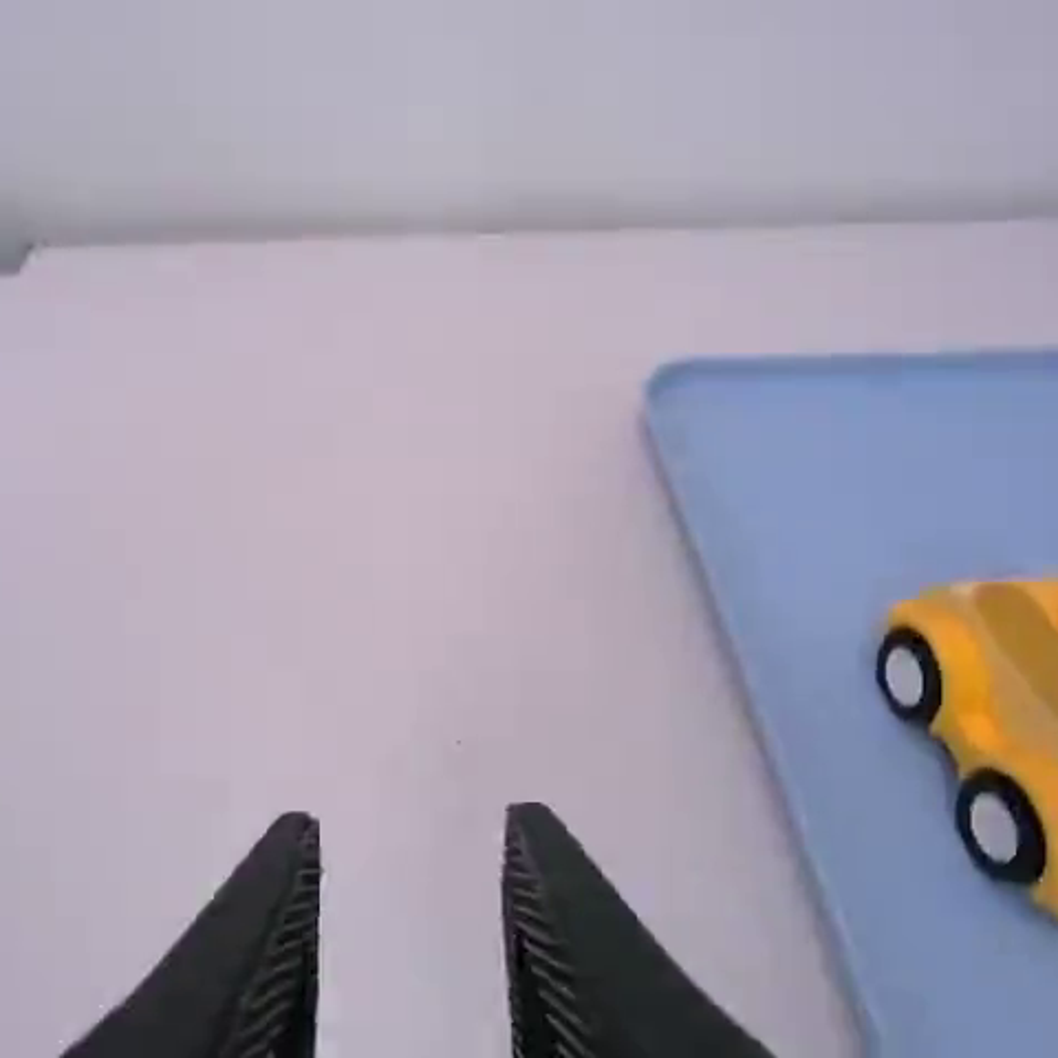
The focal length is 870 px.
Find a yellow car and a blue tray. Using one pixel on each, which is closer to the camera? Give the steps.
Yellow car: pixel (997, 666), depth ≈ 23.0 cm
Blue tray: pixel (851, 483), depth ≈ 33.9 cm
Comparison: 23.0 < 33.9
Closer: yellow car
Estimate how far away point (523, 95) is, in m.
0.48
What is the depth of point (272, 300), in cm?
46.2
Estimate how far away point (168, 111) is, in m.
0.48
